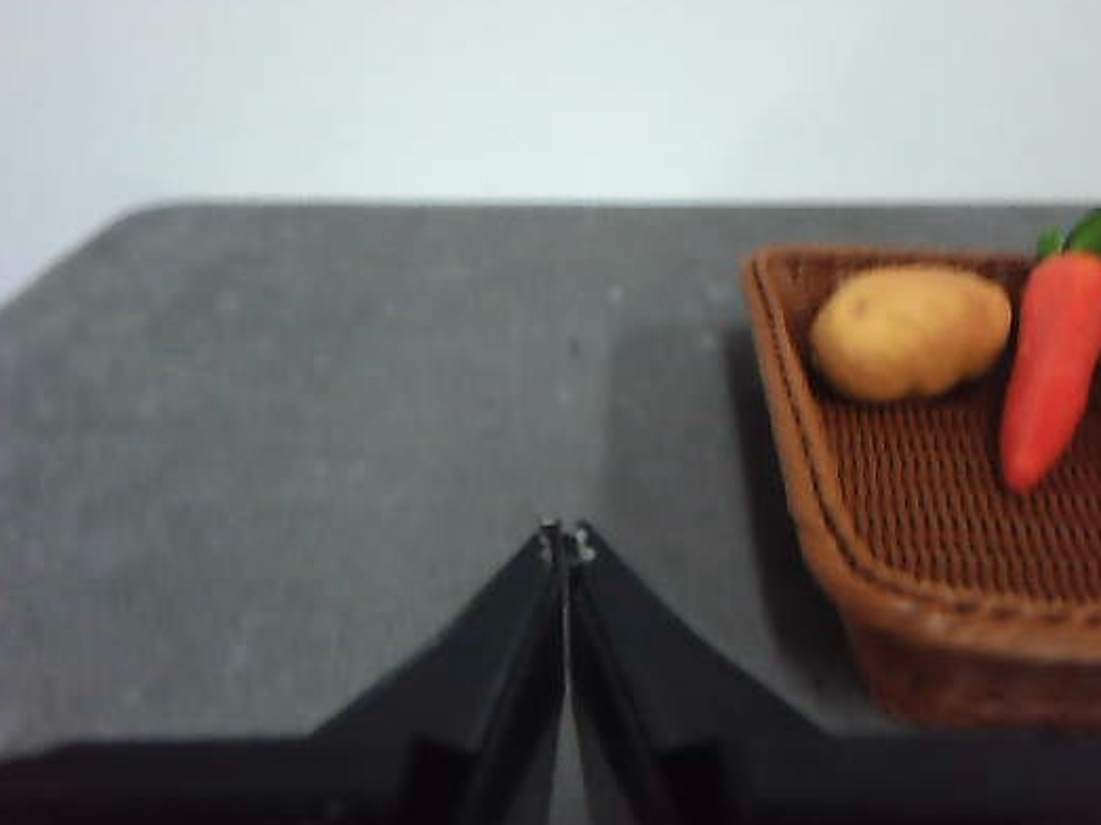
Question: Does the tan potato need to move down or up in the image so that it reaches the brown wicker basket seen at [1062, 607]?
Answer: down

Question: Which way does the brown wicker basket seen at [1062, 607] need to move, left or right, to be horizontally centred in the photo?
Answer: left

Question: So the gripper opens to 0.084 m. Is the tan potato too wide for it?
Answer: no

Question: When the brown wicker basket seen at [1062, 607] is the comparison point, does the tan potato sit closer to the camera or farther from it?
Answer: farther

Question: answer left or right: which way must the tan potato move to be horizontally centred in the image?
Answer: left

